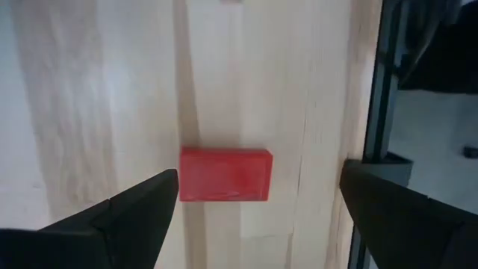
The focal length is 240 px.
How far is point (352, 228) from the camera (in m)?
0.218
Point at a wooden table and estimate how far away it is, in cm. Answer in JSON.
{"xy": [90, 112], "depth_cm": 15.5}
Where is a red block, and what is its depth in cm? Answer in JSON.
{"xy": [225, 175], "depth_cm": 17.0}
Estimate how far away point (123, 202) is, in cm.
7.2
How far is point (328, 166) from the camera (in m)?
0.197
